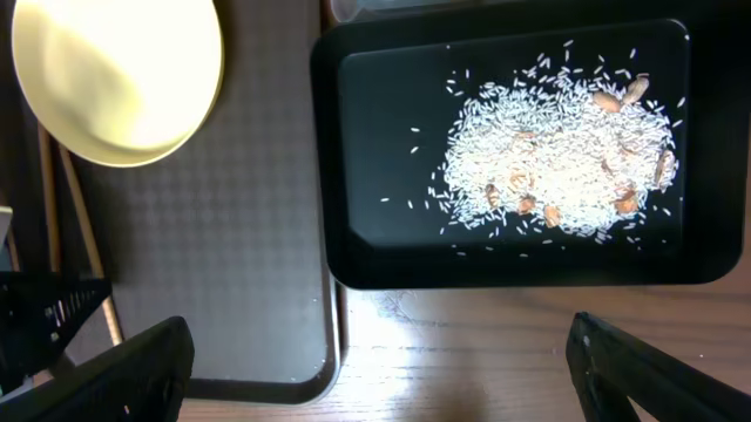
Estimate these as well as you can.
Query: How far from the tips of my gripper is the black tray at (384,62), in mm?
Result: 244
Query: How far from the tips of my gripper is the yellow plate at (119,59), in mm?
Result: 347
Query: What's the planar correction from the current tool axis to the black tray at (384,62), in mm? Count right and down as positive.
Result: [8, -53]
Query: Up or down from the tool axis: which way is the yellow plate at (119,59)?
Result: up
